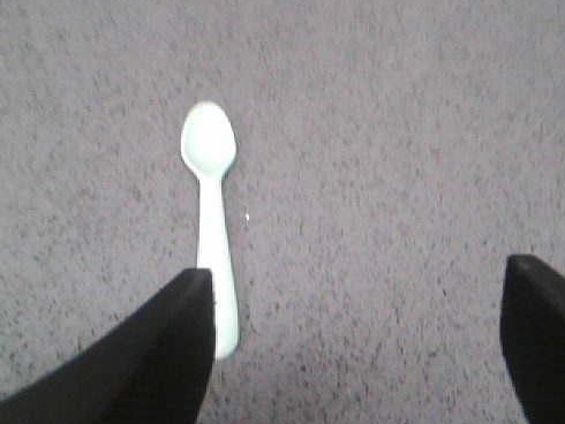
Question: How far in the gripper's pointing direction does the spoon at (209, 142) lie beyond the fingertips? Use centimetres.
Answer: 23.1

Question: Determine whether the spoon at (209, 142) is positioned to the right of the gripper in the frame.
Answer: Nope.

